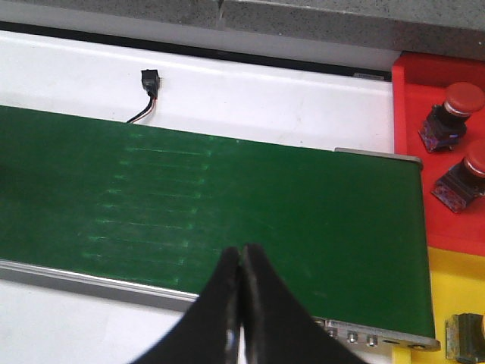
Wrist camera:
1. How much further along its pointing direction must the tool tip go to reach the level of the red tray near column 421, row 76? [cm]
37.5 cm or so.
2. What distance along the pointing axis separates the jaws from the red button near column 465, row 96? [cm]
About 26.7 cm.
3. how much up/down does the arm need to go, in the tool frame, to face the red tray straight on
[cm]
2.1 cm up in the wrist view.
